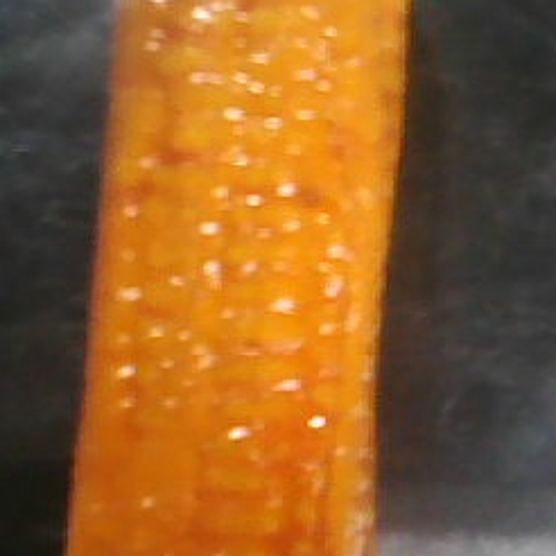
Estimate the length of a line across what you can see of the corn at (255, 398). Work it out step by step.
Physical span ≈ 3.3 cm
Edge pixels: (87, 391), (372, 403)
Span in pixels = √((372 − 87)² + (403 − 391)²) = 285 px
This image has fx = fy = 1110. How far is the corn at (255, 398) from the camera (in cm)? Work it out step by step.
Distance from the camera = focal length × physical span / span in pixels = 1110 × 3.3 / 285 = 12.9 cm
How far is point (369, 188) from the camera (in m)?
0.12
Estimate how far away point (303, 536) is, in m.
0.12
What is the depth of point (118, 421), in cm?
12.6
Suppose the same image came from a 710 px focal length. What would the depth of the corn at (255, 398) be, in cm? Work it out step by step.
Distance from the camera = focal length × physical span / span in pixels = 710 × 3.3 / 285 = 8.2 cm
